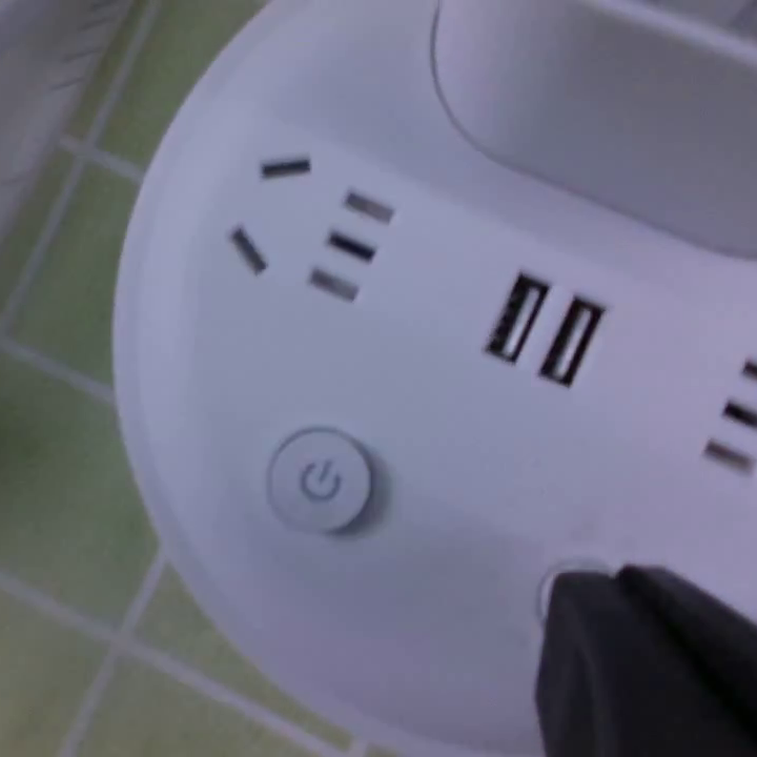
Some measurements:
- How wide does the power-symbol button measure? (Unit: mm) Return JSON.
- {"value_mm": 17}
